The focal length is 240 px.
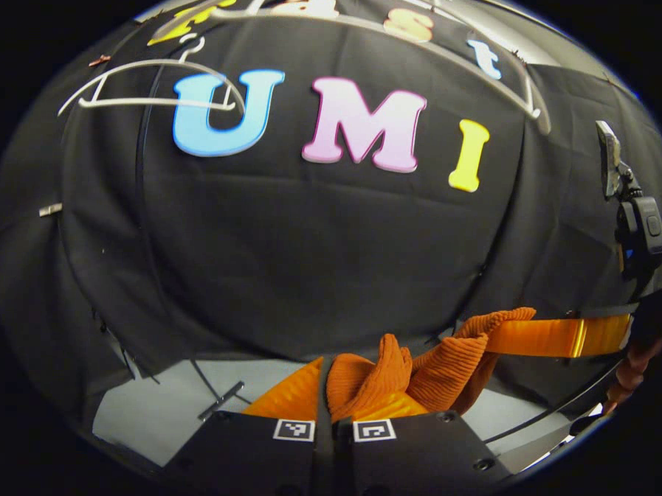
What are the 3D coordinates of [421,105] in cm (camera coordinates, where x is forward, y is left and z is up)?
(57.7, -28.4, 51.7)

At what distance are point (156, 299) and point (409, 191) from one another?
3.241 feet

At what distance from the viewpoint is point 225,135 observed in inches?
20.99

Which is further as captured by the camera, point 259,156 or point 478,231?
point 478,231

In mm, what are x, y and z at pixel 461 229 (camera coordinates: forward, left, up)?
(789, -490, 80)

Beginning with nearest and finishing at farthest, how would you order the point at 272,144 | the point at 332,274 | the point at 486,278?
the point at 272,144
the point at 332,274
the point at 486,278

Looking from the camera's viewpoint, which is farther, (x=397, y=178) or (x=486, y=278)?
(x=486, y=278)

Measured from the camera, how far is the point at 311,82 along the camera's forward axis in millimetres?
512

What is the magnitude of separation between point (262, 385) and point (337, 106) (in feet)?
3.983

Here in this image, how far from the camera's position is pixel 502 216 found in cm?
84.6

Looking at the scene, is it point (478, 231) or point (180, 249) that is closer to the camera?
point (180, 249)

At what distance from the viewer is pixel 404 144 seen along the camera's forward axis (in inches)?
24.77

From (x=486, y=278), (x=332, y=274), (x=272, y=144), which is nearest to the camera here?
(x=272, y=144)

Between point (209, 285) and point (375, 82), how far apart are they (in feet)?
2.983

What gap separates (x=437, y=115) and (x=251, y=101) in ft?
1.915

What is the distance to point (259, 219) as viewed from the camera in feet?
2.111

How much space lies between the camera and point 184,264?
65.3cm

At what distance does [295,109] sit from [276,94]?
8.1 centimetres

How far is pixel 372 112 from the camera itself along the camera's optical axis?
574mm

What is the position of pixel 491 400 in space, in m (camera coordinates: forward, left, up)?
(0.789, -0.877, -0.951)

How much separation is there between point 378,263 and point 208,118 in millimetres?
735

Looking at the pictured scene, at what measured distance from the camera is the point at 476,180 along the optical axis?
29.17 inches

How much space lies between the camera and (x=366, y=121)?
0.577 metres
